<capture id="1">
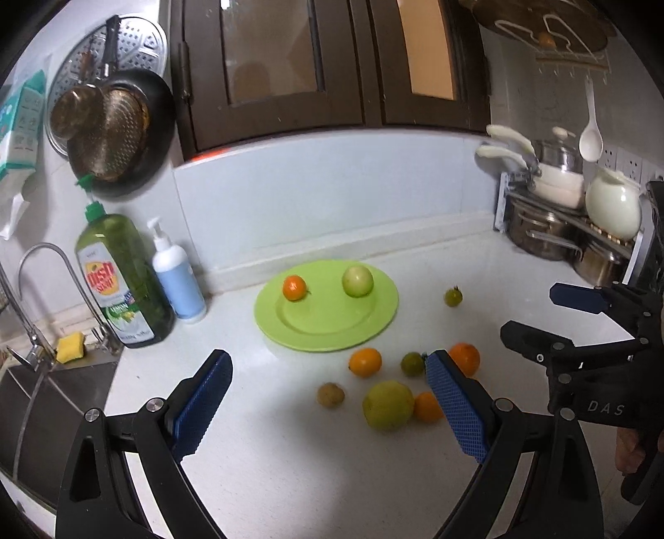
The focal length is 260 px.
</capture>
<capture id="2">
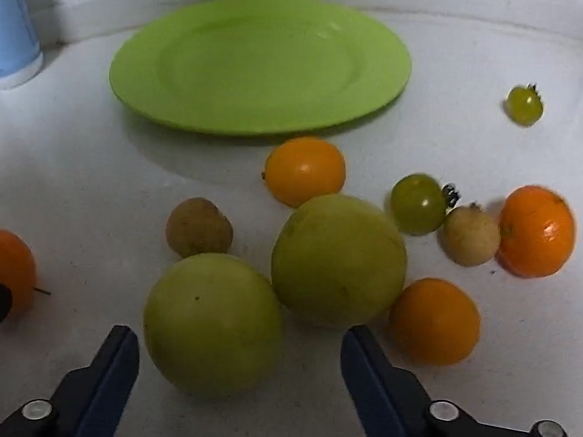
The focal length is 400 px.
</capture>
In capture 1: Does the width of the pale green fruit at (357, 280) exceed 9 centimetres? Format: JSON {"result": false}
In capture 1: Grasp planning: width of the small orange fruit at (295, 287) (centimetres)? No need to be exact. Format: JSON {"result_cm": 4}
